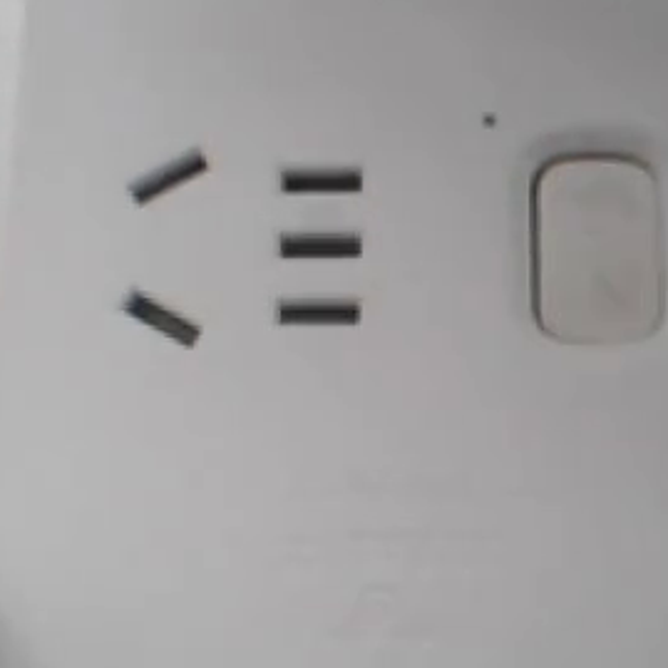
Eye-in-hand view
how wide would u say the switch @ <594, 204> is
Approximately 11 millimetres

